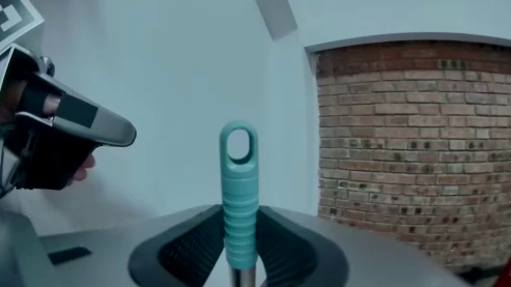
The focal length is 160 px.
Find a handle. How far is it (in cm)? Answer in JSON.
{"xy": [239, 194], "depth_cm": 9.2}
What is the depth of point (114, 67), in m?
0.232
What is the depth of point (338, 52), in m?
0.749
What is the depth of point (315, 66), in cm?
83.0
